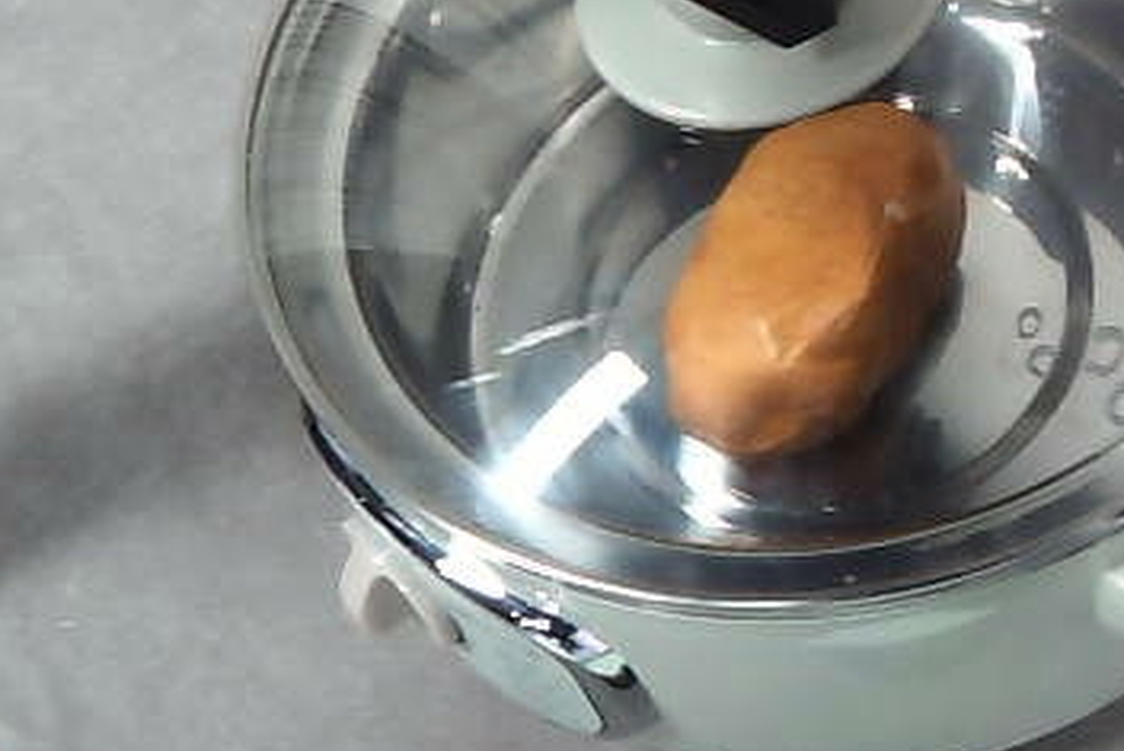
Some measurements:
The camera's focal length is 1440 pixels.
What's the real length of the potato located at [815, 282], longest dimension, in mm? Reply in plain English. I'd guess 89 mm.
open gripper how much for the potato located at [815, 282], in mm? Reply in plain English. Around 58 mm across.
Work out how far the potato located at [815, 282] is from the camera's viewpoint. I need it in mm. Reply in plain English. The depth is 321 mm.
